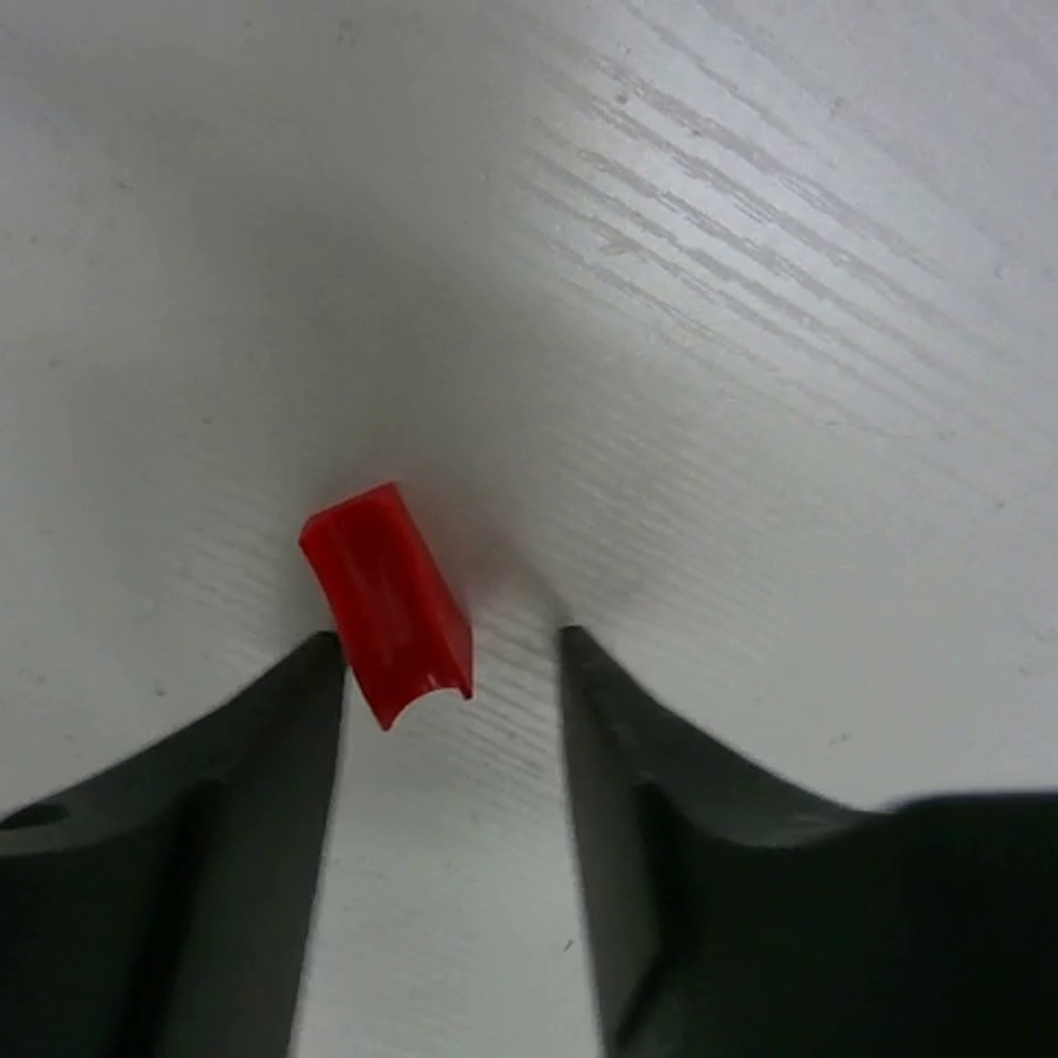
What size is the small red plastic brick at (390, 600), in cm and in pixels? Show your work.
Actual span ≈ 3.4 cm
Edges: (346, 501), (431, 692)
Apparent span = √((431 − 346)² + (692 − 501)²) = 209 px
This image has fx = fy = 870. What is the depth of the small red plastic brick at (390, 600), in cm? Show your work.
Distance = focal length × actual span / apparent span = 870 × 3.4 / 209 = 14.2 cm
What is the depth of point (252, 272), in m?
0.127
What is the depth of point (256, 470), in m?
0.140
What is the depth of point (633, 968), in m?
0.084
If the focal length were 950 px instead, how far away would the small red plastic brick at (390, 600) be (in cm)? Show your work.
Distance = focal length × actual span / apparent span = 950 × 3.4 / 209 = 15.5 cm
